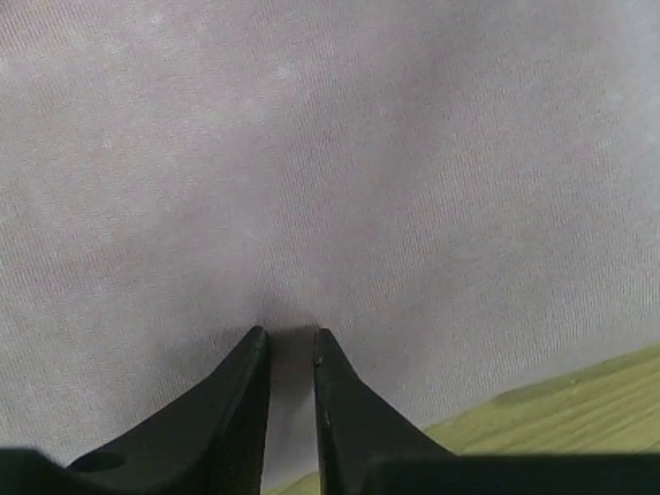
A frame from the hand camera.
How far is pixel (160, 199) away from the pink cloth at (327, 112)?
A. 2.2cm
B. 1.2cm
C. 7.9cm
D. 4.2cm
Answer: D
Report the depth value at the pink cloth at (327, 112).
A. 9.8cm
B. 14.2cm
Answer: B
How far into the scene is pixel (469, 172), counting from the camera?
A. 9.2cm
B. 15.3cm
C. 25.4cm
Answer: B
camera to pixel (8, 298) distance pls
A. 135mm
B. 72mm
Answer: A
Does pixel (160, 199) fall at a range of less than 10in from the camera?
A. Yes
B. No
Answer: A
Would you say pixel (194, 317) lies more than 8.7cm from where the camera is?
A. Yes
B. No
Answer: A
